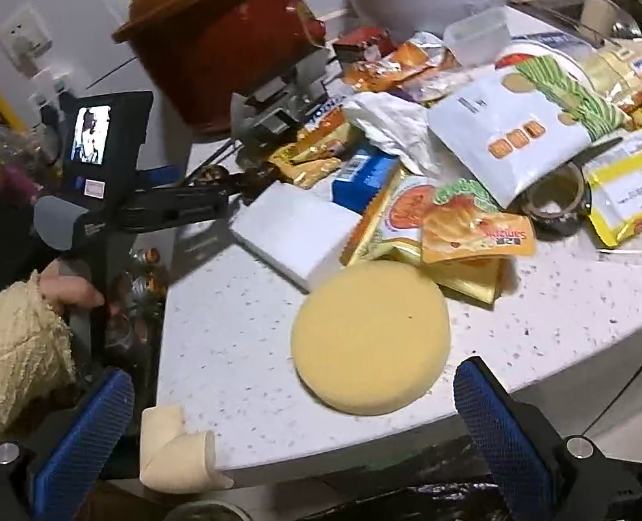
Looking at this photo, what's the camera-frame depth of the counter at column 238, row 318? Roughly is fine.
11 inches

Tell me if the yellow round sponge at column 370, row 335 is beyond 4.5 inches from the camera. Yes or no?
Yes

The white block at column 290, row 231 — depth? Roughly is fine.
11 inches

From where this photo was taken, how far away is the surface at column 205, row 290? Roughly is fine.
12 inches

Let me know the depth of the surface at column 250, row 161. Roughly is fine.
16 inches

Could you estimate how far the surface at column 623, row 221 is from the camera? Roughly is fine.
8 inches

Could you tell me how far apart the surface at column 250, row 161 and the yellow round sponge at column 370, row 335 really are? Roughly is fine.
10 inches

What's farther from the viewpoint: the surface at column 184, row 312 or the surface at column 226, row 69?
The surface at column 226, row 69

